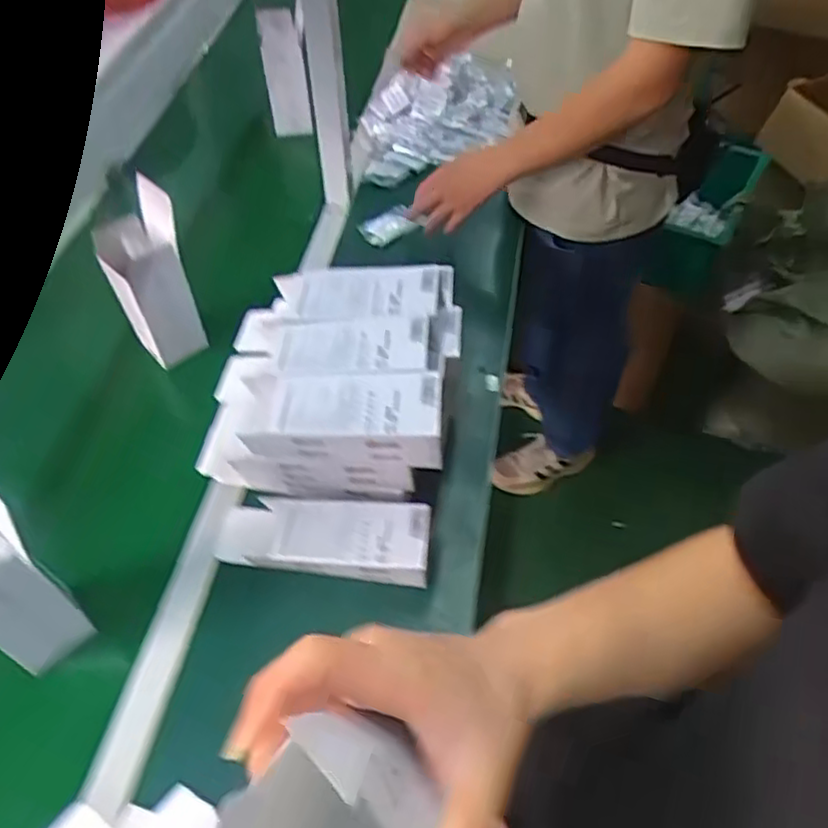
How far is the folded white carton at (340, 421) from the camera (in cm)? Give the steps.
Endpoints: (241, 421), (441, 420)
True size ≈ 19.8 cm
Size in the image = √((441 − 241)² + (421 − 420)²) = 200 px
Focal length ≈ 690 px
Depth = focal length × true size / size in the image = 690 × 19.8 / 200 = 68.3 cm
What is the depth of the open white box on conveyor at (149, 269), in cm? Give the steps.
Endpoints: (116, 168), (169, 370)
True size ≈ 25.9 cm
Size in the image = √((169 − 116)² + (370 − 168)²) = 209 px
Depth = focal length × true size / size in the image = 690 × 25.9 / 209 = 85.5 cm
